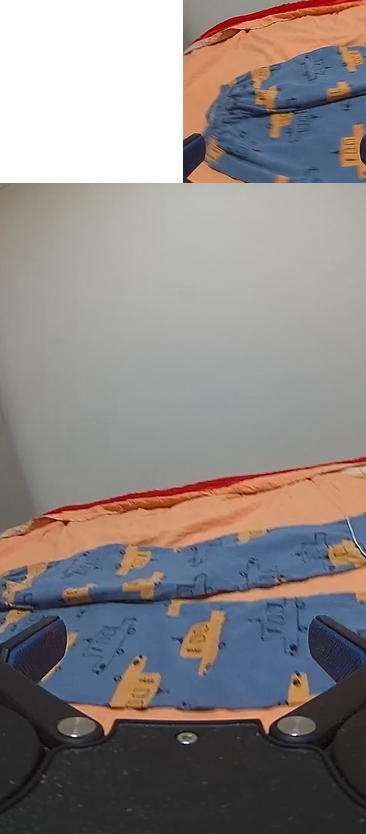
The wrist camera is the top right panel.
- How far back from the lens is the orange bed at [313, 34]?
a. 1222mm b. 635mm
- b.
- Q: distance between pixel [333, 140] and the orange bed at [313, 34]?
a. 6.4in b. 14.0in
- b.
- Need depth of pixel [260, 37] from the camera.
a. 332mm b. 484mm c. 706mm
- c.
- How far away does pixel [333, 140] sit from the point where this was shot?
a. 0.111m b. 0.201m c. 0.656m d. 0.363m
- d.
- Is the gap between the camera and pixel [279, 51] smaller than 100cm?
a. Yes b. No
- a.
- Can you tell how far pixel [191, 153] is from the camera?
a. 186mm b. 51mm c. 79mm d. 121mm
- d.
